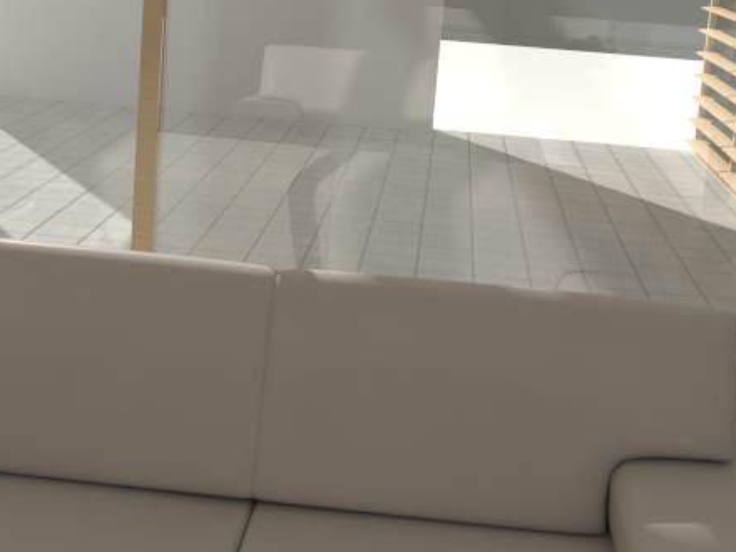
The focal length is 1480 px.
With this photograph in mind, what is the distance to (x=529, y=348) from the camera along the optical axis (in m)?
2.81

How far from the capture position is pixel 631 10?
3481mm

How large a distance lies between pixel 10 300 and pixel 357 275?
0.67 meters

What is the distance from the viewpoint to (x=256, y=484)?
9.20 feet

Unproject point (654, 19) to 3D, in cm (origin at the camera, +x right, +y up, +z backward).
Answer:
(67, 60, -348)

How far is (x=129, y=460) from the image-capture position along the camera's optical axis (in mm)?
2810

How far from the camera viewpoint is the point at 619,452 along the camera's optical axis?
9.15 feet

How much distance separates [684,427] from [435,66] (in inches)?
45.9

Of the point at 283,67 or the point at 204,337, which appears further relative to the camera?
the point at 283,67

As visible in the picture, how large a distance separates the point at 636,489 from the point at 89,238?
5.39 feet

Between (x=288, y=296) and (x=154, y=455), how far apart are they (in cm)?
39

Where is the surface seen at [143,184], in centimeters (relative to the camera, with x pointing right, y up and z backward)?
(-56, 23, -365)

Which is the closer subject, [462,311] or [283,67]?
[462,311]

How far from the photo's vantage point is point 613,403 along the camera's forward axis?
2792 millimetres

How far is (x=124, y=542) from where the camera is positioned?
261 cm

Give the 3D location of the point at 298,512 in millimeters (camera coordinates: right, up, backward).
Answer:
(-131, -443, -2808)

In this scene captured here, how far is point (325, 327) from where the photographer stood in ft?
9.28

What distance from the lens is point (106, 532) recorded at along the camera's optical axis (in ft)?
8.66

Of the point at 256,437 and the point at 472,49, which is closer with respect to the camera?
the point at 256,437

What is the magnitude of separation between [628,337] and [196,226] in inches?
50.0

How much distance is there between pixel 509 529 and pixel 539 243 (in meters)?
1.00
